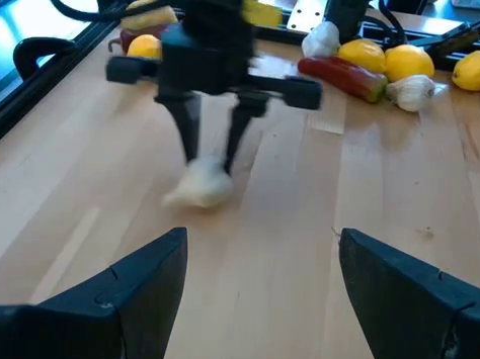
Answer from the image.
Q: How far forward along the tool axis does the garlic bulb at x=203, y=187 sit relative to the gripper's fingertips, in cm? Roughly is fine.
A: 19 centimetres
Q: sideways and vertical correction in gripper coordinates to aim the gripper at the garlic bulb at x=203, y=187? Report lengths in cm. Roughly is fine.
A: left by 4 centimetres and down by 5 centimetres
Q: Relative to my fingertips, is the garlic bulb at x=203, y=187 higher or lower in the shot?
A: higher
